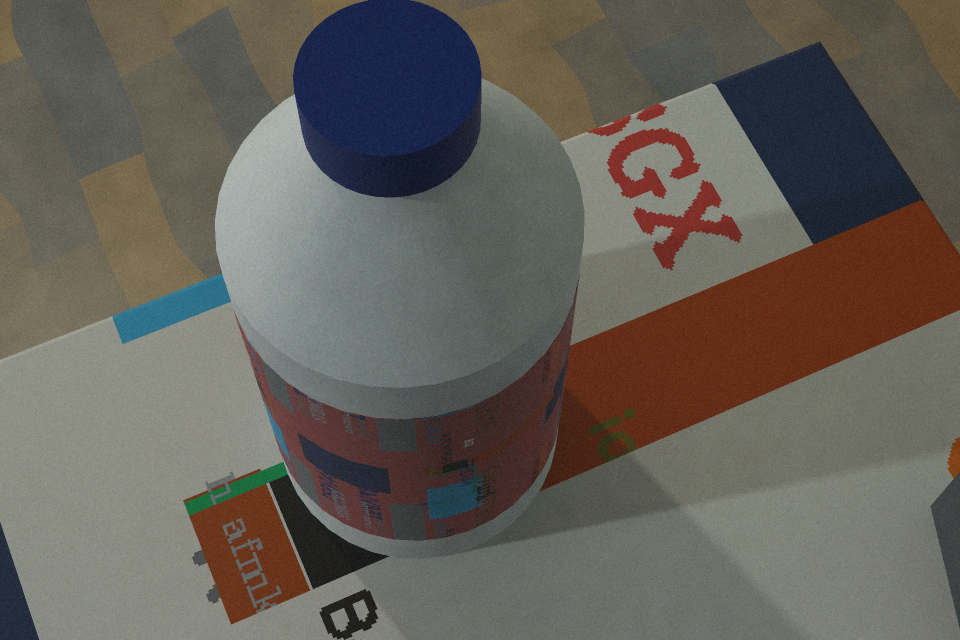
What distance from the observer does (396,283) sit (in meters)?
0.26

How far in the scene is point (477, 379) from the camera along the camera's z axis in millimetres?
278

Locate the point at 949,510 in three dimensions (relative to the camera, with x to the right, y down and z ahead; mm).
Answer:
(110, 45, 362)

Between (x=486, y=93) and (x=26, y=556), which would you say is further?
(x=26, y=556)

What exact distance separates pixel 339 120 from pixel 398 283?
0.03 metres

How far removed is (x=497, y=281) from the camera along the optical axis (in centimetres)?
26.9

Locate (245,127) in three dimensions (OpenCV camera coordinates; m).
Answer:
(-0.187, -0.154, 1.233)

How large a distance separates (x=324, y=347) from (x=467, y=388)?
27mm

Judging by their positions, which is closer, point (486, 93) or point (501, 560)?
point (486, 93)

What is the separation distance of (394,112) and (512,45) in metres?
1.04

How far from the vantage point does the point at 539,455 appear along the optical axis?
349 mm

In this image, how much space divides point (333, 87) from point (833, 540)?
7.48 inches

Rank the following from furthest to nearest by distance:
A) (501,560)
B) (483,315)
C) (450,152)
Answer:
(501,560), (483,315), (450,152)

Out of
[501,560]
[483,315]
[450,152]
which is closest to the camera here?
[450,152]

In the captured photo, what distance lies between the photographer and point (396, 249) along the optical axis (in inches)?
10.22

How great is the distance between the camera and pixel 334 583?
367mm

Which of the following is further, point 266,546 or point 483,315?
point 266,546

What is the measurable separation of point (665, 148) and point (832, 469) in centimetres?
9.9

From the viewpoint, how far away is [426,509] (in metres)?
0.34

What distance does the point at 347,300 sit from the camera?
0.871ft

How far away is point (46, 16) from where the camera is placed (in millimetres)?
1278

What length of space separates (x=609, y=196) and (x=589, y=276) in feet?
0.08

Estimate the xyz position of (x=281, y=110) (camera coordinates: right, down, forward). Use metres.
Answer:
(-0.037, -0.039, 0.288)
